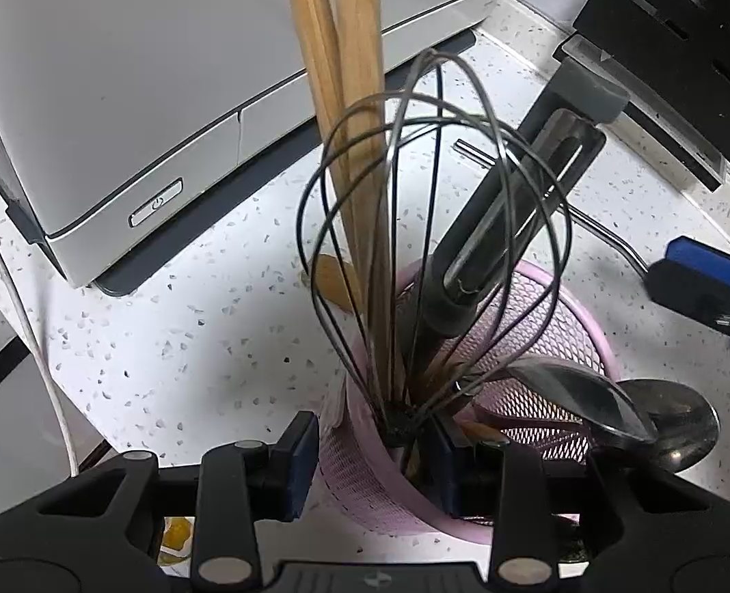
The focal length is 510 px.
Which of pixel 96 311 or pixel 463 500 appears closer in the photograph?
pixel 463 500

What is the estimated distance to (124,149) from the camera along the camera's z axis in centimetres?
16.1

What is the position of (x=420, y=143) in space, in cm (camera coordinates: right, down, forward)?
(3.4, -9.6, 31.1)

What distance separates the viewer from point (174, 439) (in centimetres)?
20.1

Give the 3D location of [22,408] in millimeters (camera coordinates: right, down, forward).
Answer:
(-220, 71, 270)

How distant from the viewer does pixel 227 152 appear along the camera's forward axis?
22.2 cm

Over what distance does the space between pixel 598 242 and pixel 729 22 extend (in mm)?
181

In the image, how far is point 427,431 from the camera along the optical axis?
12.9 cm

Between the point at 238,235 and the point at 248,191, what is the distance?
0.026m

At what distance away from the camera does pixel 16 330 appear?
0.202 meters

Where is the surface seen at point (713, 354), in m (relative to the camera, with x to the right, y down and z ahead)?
(0.246, 0.041, 0.300)

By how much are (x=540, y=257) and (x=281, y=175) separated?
15.8 cm

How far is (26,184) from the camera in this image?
0.433 feet

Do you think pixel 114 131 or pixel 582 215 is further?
pixel 582 215

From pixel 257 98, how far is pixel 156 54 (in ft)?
0.244

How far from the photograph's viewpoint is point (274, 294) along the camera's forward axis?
0.796 feet

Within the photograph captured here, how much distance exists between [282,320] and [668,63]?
302 mm

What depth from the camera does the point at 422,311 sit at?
132 millimetres

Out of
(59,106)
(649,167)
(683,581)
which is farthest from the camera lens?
(649,167)

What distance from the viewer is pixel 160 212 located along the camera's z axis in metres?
0.210

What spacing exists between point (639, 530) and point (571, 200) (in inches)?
11.65

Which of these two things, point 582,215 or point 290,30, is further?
point 582,215

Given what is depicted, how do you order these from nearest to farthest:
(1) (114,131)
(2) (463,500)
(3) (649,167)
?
1. (2) (463,500)
2. (1) (114,131)
3. (3) (649,167)
